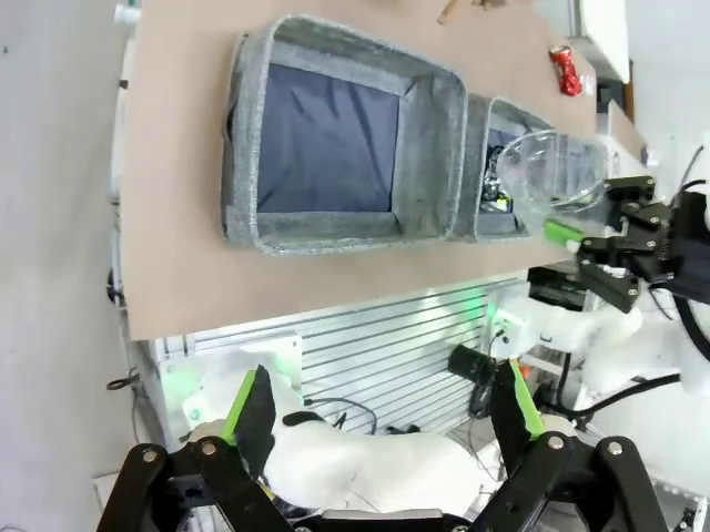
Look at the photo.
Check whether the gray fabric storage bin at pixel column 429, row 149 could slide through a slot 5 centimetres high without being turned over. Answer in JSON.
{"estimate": false}
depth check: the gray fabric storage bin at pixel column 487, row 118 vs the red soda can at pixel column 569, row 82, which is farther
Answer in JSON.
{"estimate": "red soda can"}
